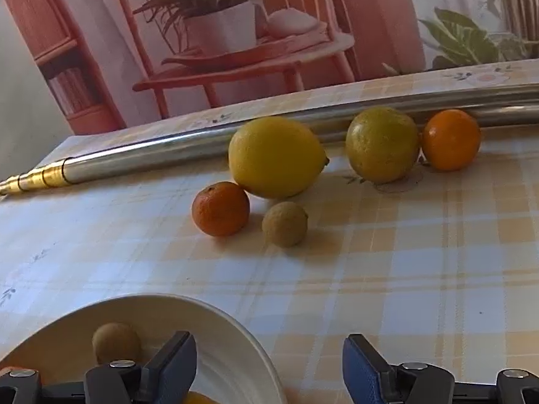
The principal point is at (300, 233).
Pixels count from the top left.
### Where would the lemon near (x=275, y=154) be in the camera's coordinate system (x right, y up, z forward)? Give x, y, z in mm.
[3, 52, 288]

